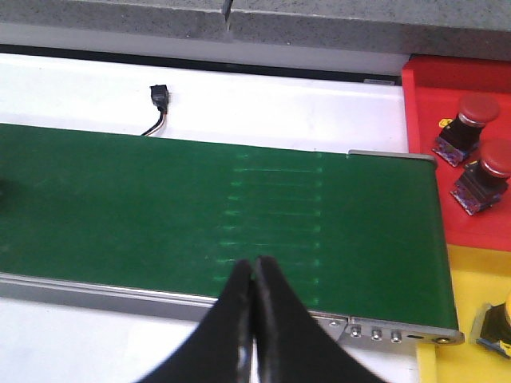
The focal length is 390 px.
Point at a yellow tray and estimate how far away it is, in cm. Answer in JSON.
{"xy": [481, 270], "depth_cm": 36.1}
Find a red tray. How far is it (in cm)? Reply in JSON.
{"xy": [435, 81], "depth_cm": 48.7}
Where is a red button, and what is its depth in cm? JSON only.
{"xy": [477, 107], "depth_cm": 37.6}
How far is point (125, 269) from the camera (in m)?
0.308
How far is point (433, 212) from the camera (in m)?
0.328
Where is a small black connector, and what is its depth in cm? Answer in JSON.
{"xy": [158, 91], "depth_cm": 49.1}
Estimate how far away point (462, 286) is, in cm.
35.8
